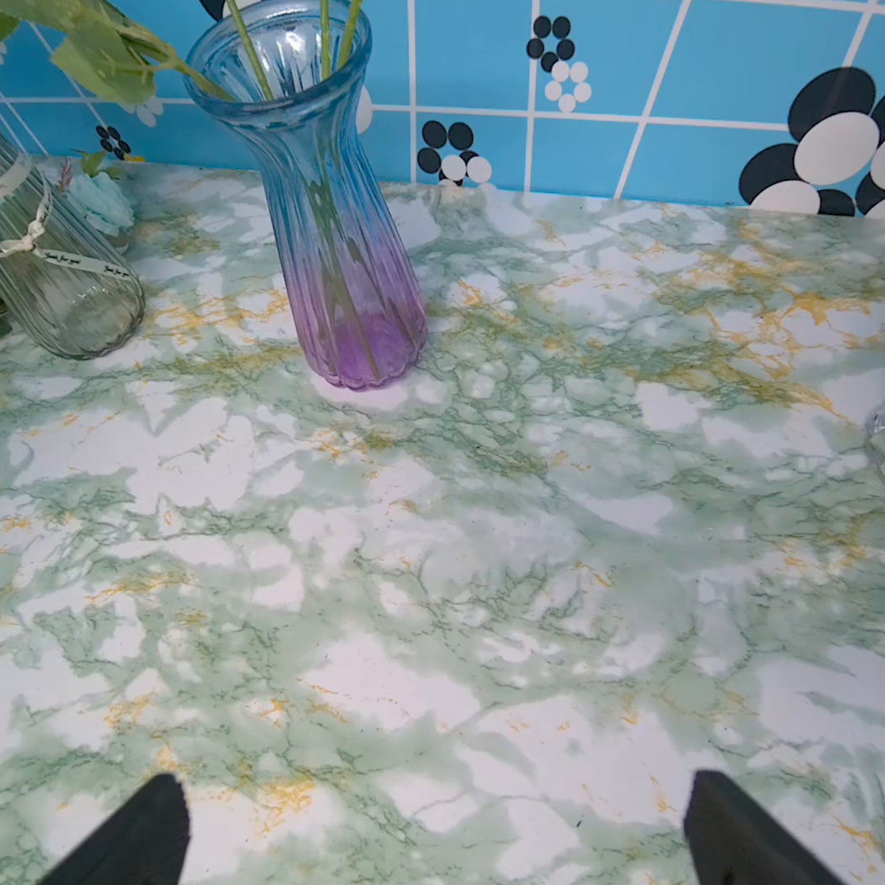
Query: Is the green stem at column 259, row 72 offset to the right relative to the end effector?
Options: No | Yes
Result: No
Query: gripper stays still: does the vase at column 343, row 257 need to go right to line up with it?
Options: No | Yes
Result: Yes
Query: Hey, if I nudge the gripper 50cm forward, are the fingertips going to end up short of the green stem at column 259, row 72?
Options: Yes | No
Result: No
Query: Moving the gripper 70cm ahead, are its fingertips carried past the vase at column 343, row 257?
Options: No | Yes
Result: Yes
